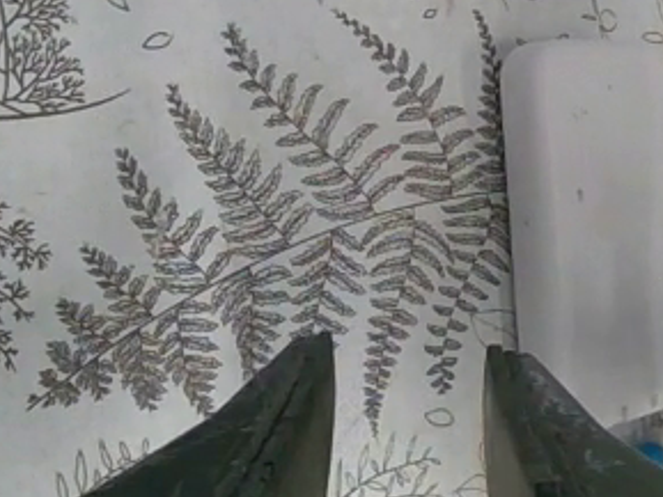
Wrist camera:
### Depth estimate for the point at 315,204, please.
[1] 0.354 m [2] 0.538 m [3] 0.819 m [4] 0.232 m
4

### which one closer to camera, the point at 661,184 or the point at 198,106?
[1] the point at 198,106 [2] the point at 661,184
1

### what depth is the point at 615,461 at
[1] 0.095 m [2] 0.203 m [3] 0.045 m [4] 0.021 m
1

